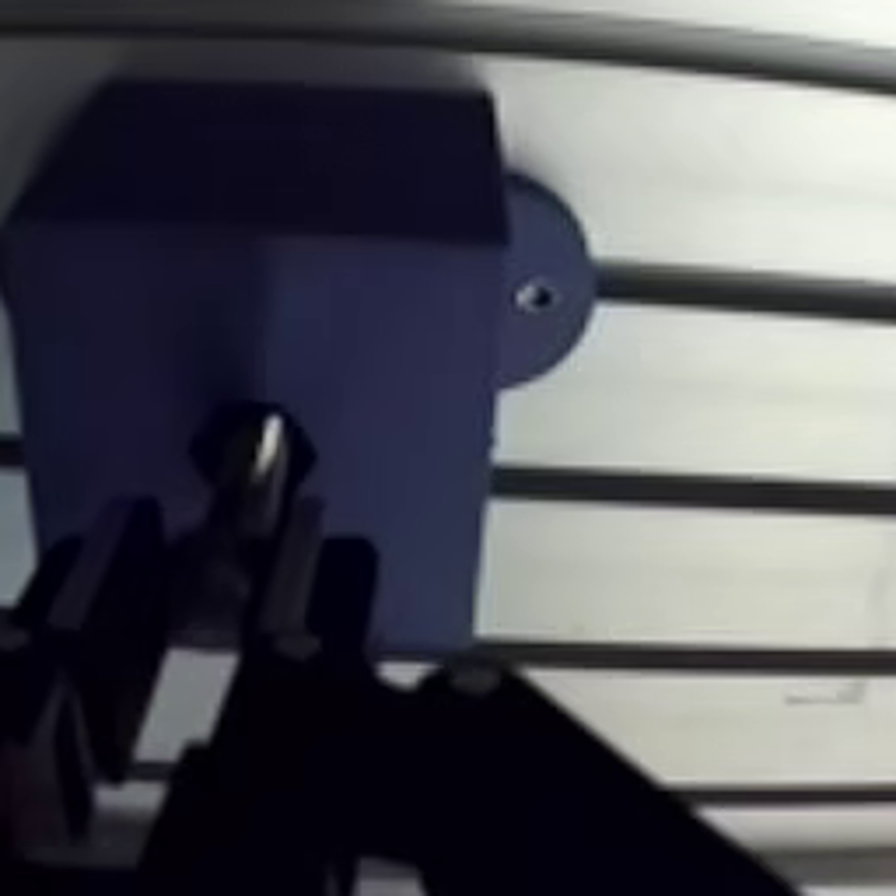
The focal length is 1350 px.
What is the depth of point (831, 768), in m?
0.34
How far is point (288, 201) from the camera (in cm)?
19.8
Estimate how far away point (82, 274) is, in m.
0.19
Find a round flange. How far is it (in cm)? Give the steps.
Position in the image: (551, 267)
Edge pixels: (549, 190), (549, 365)
Size in pixels = 365 - 190 = 175 px
Actual size ~ 3.5 cm
Depth = focal length * actual size / size in pixels = 1350 * 3.5 / 175 = 27.0 cm
